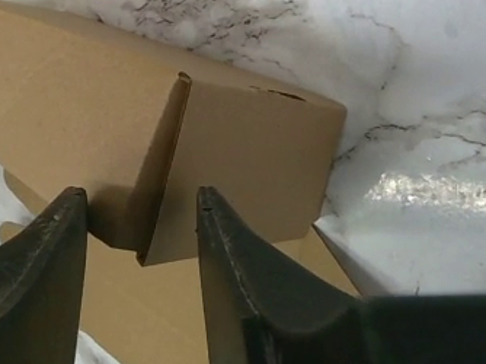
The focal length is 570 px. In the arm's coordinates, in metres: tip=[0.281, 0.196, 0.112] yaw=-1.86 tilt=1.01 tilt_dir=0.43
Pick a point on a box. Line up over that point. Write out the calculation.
Box: at (79, 102)
Spot straight below the gripper: (152, 196)
Gap right in the picture ≈ -0.028 m
Gap up in the picture ≈ 0.022 m
Picture right, in the arm's axes = (cos(yaw), sin(yaw)) = (cos(-1.86), sin(-1.86)) = (-0.285, -0.958)
Picture up, in the arm's axes = (-sin(yaw), cos(yaw)) = (0.958, -0.285)
Move = gap right × picture right + gap up × picture up = -0.028 × (-0.285, -0.958) + 0.022 × (0.958, -0.285) = (0.029, 0.021) m
Goal = tip + move = (0.281, 0.196) + (0.029, 0.021) = (0.310, 0.217) m
Length of the move = √(0.029² + 0.021²) = 0.036 m
Already lined up (within 0.02 m)? 0.036 ≥ 0.02, so no
